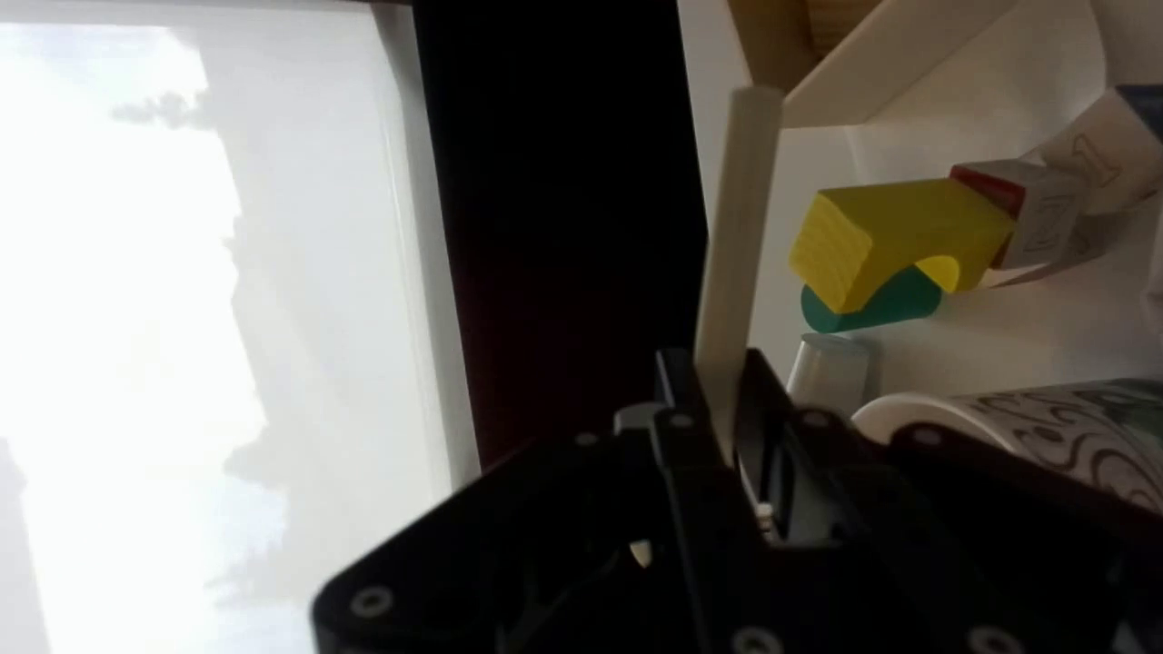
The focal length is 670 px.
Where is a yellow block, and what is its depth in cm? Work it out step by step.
Pixel: (882, 228)
Endpoints: (791, 255), (1008, 235)
Size in pixels = sqrt((1008 - 791)^2 + (255 - 235)^2) = 218 px
Real size: about 7.0 cm
Depth = focal length * real size / size in pixels = 670 * 7.0 / 218 = 21.5 cm
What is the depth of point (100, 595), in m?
0.99
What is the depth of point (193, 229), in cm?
99.3
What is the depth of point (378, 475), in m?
1.15
